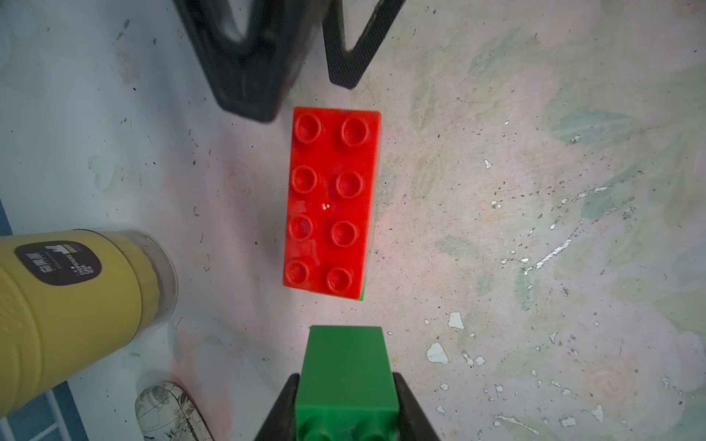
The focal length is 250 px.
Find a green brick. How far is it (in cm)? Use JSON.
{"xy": [346, 366], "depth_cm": 8.4}
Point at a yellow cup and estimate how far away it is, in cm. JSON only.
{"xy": [69, 298], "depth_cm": 16.4}
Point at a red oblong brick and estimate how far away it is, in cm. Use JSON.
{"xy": [330, 202], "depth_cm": 8.9}
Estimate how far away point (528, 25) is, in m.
0.18
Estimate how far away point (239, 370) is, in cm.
27.1
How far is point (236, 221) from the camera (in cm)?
24.2
